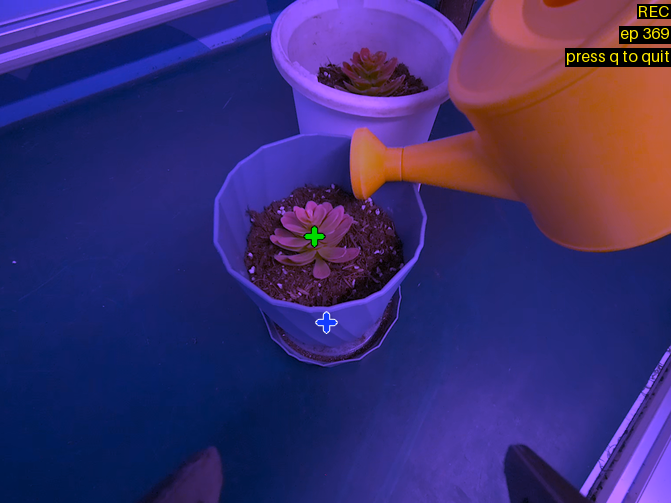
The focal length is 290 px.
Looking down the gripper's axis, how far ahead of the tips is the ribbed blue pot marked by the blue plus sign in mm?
roughly 88 millimeters
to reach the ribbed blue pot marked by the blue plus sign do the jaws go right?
no
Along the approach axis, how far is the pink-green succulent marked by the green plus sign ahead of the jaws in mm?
roughly 140 millimeters
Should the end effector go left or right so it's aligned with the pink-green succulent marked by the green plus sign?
left
